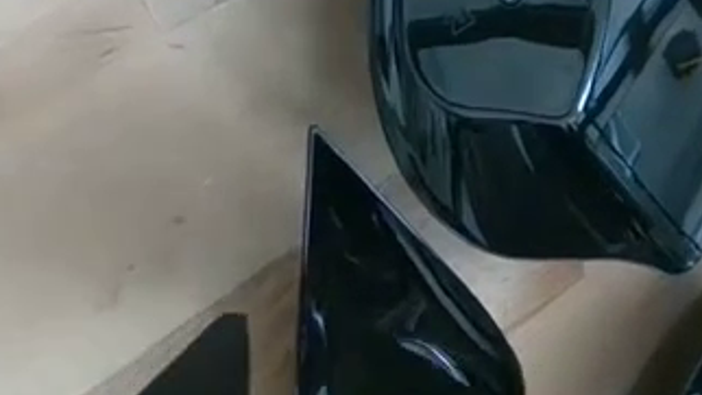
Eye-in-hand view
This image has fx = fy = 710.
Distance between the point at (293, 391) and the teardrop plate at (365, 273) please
0.033 metres
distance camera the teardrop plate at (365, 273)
0.112 metres
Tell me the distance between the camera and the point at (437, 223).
0.139 metres
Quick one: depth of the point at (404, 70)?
0.113 metres
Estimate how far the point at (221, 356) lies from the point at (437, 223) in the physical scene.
0.063 metres
